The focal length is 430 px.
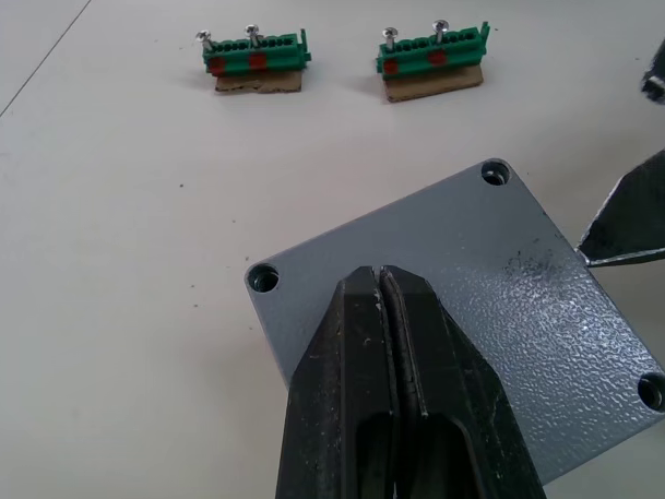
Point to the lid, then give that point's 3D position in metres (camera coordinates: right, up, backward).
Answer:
[510,271], at (0.043, -0.005, -0.102)

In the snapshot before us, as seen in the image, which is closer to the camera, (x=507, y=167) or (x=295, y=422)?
(x=295, y=422)

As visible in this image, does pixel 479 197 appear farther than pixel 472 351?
Yes

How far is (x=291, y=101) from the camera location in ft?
0.662

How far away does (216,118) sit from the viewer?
0.203 m

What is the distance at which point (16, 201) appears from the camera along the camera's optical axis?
0.649 ft

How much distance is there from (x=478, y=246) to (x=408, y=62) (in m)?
0.114

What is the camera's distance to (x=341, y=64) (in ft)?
0.682

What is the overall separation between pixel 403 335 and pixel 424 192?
2.11 inches

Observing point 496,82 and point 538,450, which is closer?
point 538,450

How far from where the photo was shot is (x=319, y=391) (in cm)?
6.3

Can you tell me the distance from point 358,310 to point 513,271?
0.047 metres

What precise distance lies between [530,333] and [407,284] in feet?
0.110

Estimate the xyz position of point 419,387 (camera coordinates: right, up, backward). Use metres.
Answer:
(0.012, -0.019, -0.061)

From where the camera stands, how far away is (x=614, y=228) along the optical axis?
0.114 m

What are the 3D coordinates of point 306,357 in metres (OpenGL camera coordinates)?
(-0.004, -0.018, -0.071)

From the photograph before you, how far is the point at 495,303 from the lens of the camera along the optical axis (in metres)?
0.100

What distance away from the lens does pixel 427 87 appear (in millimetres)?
191
